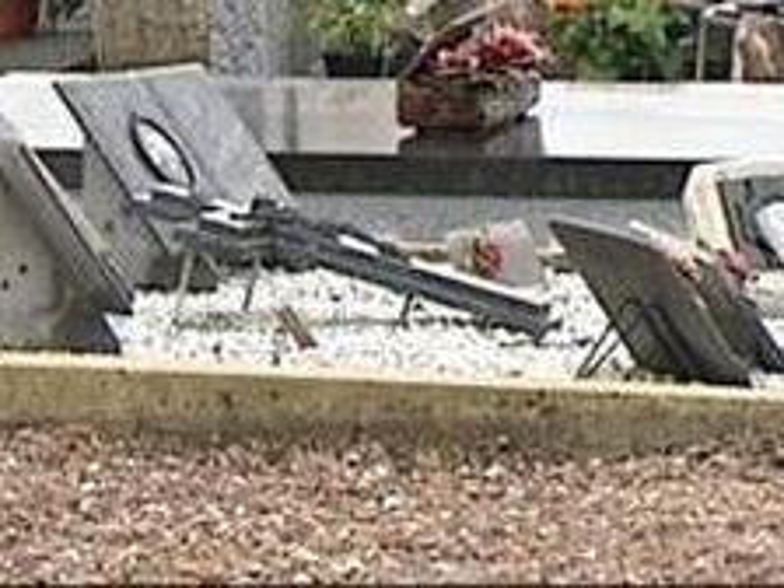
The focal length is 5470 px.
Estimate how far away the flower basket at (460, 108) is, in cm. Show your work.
Edges: (396, 110), (538, 102)
Physical size ≈ 34.5 cm
Size in pixels = sqrt((538 - 396)^2 + (110 - 102)^2) = 142 px
Distance from the camera = focal length * physical size / size in pixels = 5470 * 34.5 / 142 = 1329.0 cm
